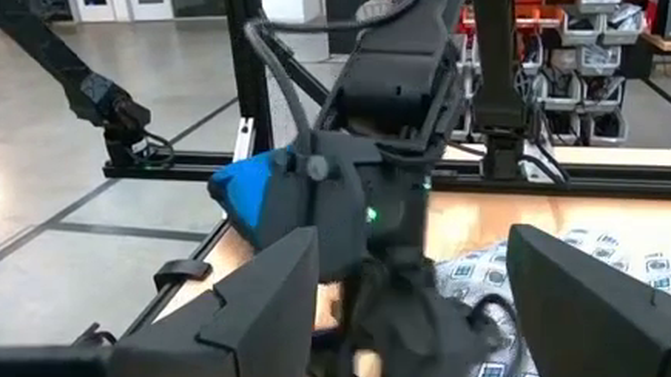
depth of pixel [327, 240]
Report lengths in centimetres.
It's 25.3cm away.
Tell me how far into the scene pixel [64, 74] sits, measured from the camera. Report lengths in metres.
About 0.780m from the camera.
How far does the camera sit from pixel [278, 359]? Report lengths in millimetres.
Roughly 77mm.
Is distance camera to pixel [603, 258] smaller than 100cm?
Yes.
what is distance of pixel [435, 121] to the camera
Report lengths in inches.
Depth: 11.6in.
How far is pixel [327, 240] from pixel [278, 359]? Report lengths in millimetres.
The distance is about 175mm.
